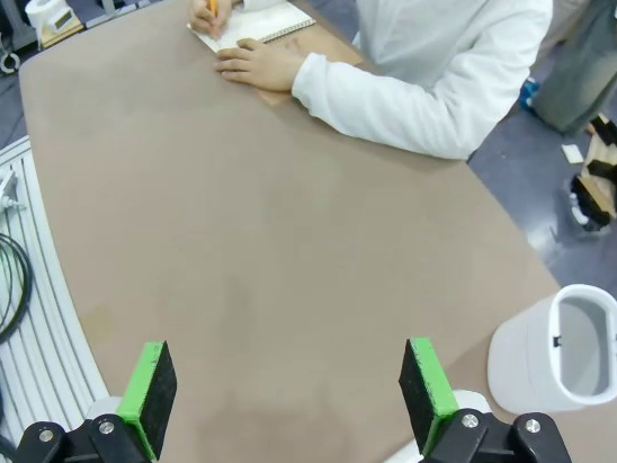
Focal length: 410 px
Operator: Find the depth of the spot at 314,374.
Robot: 45.1 centimeters
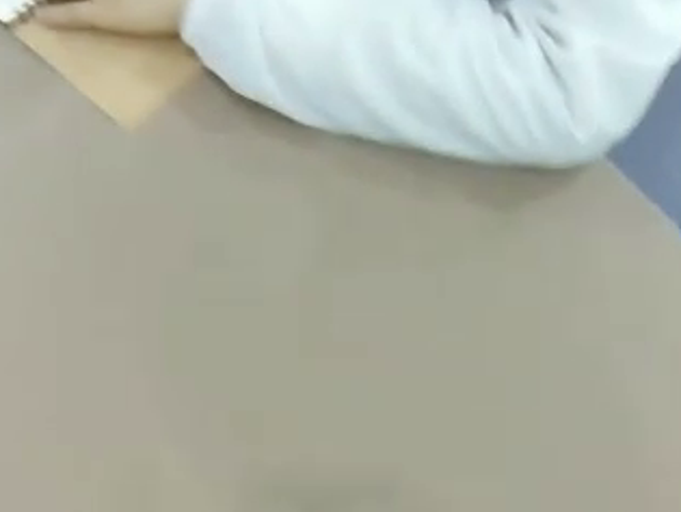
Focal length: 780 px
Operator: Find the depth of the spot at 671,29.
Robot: 43.7 centimeters
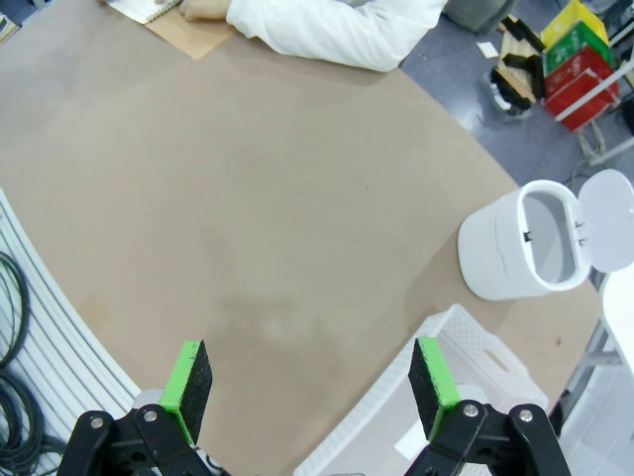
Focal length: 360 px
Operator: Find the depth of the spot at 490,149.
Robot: 161.4 centimeters
